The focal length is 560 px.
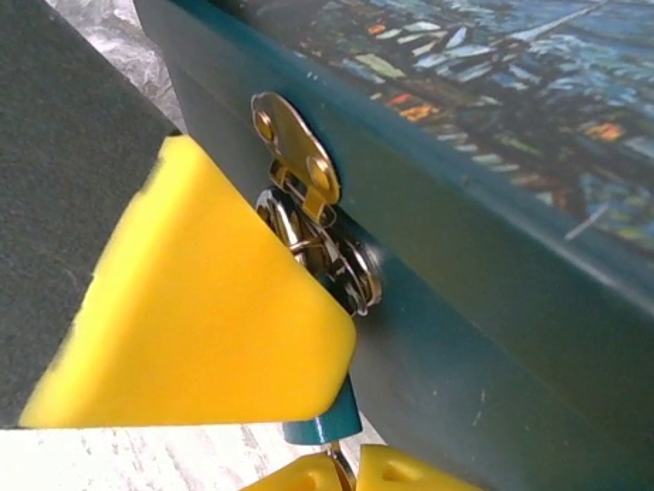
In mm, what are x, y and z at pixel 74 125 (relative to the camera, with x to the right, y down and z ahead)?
(-29, -14, 65)

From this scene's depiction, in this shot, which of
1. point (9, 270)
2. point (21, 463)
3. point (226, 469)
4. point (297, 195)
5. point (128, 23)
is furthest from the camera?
point (128, 23)

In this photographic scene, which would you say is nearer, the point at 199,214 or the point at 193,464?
the point at 199,214

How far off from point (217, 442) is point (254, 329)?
0.379ft

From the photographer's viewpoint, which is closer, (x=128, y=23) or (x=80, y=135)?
(x=80, y=135)

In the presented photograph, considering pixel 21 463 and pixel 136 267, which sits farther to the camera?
pixel 21 463

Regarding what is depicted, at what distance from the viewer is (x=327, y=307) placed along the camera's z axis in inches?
3.39

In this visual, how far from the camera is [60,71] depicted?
0.212 ft

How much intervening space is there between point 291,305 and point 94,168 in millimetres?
32

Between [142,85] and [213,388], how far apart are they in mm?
277

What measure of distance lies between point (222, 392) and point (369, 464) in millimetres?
26

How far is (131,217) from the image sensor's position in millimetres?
65

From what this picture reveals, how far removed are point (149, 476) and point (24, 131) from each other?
147 millimetres

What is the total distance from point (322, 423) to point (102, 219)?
0.05 m

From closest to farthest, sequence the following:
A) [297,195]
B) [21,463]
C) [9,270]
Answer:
1. [9,270]
2. [297,195]
3. [21,463]

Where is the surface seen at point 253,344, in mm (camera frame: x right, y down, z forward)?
(-10, 14, 76)

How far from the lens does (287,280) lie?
3.10 inches

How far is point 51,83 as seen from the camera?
64 millimetres

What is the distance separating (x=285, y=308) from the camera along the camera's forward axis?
7.9 centimetres

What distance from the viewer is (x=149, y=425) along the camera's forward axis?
0.07m

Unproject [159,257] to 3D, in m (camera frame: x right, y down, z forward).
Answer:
(-0.019, 0.001, 0.065)

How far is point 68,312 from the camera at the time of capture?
6.1 centimetres

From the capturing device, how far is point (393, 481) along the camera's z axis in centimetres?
7.6
